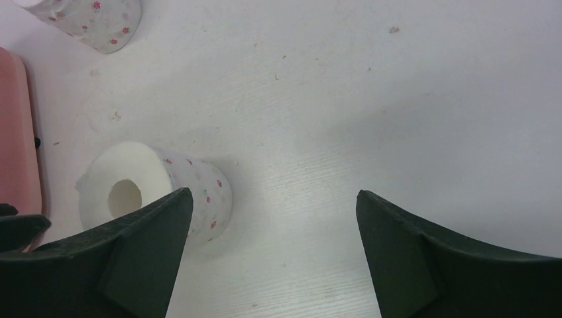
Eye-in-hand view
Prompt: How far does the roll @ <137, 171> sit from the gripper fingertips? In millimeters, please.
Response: 167

